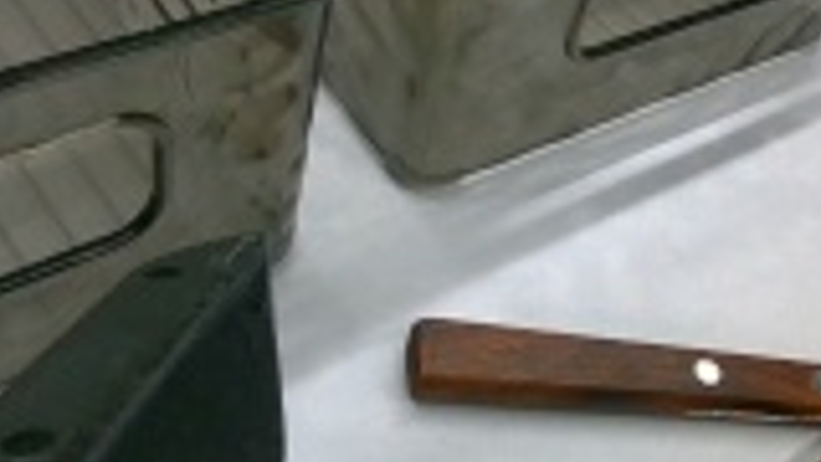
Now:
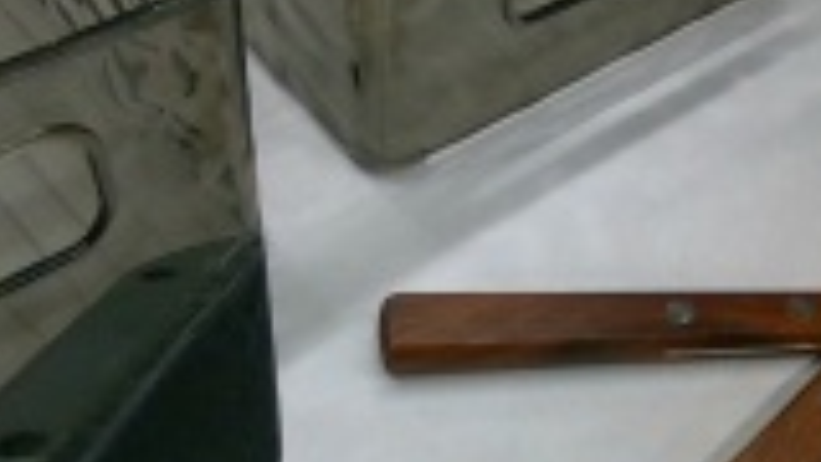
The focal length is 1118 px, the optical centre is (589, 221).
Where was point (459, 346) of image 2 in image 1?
[487, 380]
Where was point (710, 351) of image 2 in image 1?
[731, 414]
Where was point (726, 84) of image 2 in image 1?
[757, 141]
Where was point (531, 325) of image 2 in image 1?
[560, 367]
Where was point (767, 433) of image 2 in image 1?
out of view
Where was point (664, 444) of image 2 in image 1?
out of view
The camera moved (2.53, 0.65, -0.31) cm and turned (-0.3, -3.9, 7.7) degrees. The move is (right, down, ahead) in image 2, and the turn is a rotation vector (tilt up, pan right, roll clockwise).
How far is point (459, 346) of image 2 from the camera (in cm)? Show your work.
In image 1: (487, 380)
Lens distortion: small
Without the rotation = (487, 380) rotated by (0.3, 3.9, -7.7) degrees = (585, 381)
Disparity in x = 585 - 459 = 126 px
Pixels from centre = 585 - 589 = -4 px
Depth = (focal length * move right - pixels from centre * move ahead) / disparity = (1118 * 2.53 - (-4) * (-0.31)) / 126 = (2828.54 - 1.24) / 126 = 2827.3 / 126 = 22.4 cm
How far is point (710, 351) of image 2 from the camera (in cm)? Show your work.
In image 1: (731, 414)
Lens distortion: small
Without the rotation = (731, 414) rotated by (0.3, 3.9, -7.7) degrees = (833, 384)
Disparity in x = 833 - 710 = 123 px
Pixels from centre = 833 - 589 = 244 px
Depth = (focal length * move right - pixels from centre * move ahead) / disparity = (1118 * 2.53 - 244 * (-0.31)) / 123 = (2828.54 - (-75.64)) / 123 = 2904.18 / 123 = 23.6 cm
